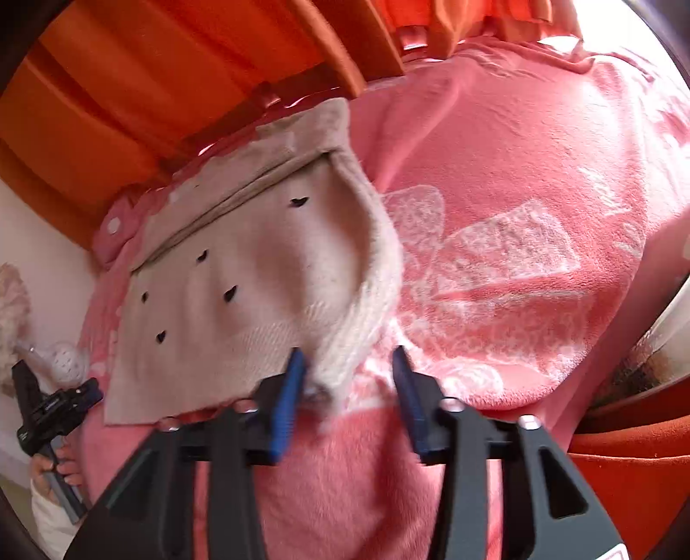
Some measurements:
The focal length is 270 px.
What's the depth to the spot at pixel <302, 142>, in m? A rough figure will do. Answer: About 0.33m
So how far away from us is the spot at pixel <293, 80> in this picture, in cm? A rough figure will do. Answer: About 44cm
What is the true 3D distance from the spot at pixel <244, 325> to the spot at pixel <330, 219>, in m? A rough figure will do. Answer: About 0.13m
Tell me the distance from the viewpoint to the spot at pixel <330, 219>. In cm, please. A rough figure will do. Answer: About 25cm
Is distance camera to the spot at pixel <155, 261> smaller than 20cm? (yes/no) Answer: No
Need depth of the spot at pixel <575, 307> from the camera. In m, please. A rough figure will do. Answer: About 0.15m
